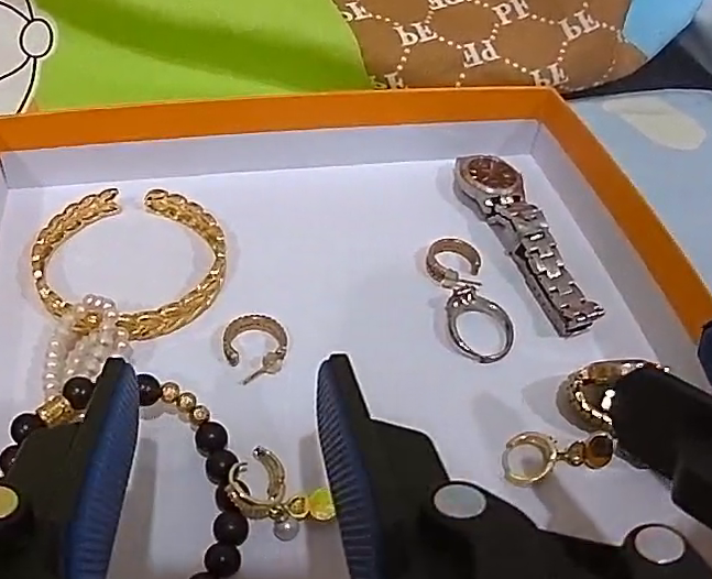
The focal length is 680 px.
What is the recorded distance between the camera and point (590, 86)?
1.009 ft

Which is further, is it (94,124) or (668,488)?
(94,124)

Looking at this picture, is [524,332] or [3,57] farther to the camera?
[3,57]

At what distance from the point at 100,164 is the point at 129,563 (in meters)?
0.13

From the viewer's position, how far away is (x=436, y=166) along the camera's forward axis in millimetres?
245

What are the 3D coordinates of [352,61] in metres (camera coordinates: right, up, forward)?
(0.000, 0.098, 0.280)

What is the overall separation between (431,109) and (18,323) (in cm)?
15.6

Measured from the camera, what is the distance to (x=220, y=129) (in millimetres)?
219

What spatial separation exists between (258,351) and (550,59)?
0.20 m

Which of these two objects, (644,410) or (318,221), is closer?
(644,410)

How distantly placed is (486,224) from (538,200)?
23mm

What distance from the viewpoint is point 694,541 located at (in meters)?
0.16

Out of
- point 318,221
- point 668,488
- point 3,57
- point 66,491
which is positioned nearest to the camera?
point 66,491

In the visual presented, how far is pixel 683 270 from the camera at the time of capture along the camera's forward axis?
0.18m

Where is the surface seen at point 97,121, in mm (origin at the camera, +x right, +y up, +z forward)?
(-84, 55, 206)

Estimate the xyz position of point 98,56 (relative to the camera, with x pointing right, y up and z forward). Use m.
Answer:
(-0.110, 0.100, 0.265)

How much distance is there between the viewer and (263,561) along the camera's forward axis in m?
0.15

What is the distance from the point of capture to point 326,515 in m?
0.15

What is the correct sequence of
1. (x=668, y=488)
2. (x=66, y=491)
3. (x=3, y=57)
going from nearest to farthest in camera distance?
(x=66, y=491) → (x=668, y=488) → (x=3, y=57)

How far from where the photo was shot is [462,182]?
234 mm

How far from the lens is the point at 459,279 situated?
0.21 m

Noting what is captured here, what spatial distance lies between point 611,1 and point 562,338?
0.608ft

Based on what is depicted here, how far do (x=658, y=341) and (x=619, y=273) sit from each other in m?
0.03
